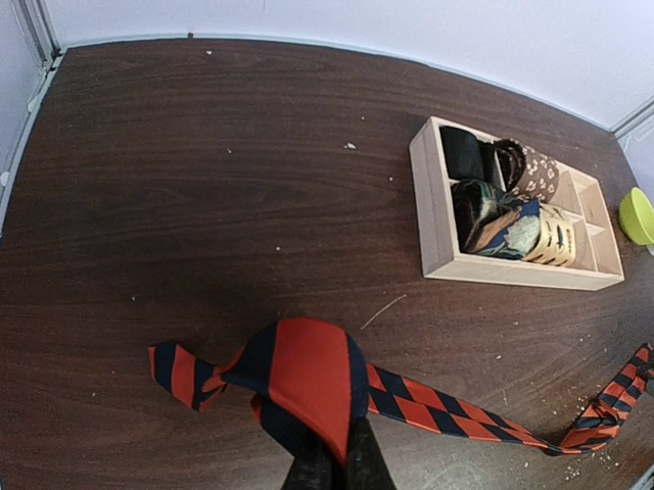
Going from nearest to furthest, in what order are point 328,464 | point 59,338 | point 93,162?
point 328,464, point 59,338, point 93,162

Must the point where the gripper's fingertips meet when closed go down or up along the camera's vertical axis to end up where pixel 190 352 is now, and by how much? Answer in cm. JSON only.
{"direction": "down", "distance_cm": 2.3}

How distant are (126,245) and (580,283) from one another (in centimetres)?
50.2

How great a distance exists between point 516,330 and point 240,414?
0.292m

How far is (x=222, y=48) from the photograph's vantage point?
14.06 inches

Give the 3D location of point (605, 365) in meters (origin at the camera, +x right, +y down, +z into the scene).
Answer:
(0.381, 0.156, 0.367)

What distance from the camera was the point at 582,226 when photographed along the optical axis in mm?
362

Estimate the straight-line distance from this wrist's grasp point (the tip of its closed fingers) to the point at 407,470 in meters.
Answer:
0.222

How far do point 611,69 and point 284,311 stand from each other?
75.2 cm

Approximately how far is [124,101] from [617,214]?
79.2 cm

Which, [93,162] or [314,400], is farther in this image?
[93,162]

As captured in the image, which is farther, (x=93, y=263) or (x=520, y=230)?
(x=520, y=230)

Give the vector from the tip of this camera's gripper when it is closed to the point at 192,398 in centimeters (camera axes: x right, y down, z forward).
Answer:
(-11.0, 5.6, 13.8)

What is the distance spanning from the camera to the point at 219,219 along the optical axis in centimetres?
28.7

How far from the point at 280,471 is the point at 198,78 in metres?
0.399

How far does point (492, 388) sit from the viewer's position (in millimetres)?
307

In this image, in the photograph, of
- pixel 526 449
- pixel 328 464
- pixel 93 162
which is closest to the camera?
pixel 328 464

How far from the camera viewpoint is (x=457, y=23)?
1.311 feet

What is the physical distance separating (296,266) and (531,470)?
13.32 inches

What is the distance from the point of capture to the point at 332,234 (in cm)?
31.3

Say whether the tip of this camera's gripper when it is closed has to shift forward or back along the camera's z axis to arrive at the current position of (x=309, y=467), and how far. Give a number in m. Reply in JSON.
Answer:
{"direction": "back", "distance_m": 0.026}

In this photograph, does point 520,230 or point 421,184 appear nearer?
point 520,230

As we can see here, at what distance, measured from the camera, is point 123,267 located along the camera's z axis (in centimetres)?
24.9

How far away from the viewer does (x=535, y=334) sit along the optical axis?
345 millimetres

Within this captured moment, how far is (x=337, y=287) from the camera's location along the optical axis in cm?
29.8

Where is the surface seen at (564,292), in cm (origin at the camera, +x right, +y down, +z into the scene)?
(29.9, 4.8, 38.1)

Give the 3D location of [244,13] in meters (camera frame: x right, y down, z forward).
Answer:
(-0.118, -0.314, 0.361)
